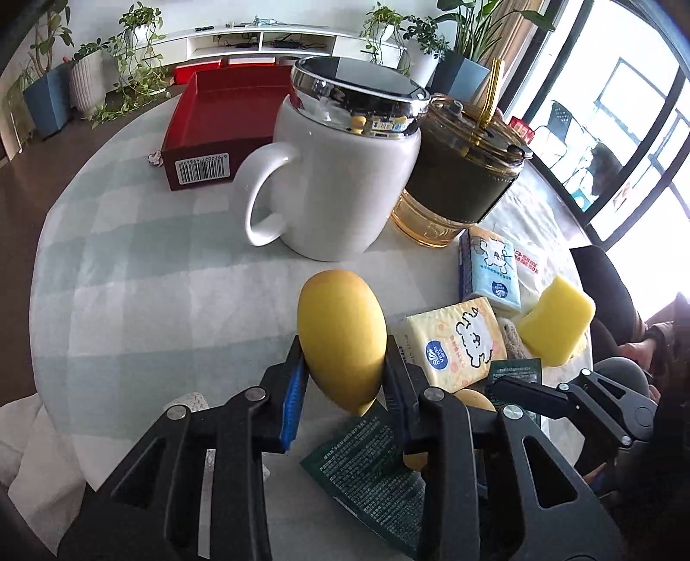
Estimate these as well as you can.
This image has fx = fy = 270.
Straight-line distance, the surface at column 535, row 292 to the surface at column 164, row 88: 200 cm.
Between the surface at column 307, row 463 and the surface at column 384, row 237, the greater distance from the camera belongs to the surface at column 384, row 237.
Measured from the camera, the surface at column 164, row 88 is 109 cm away.
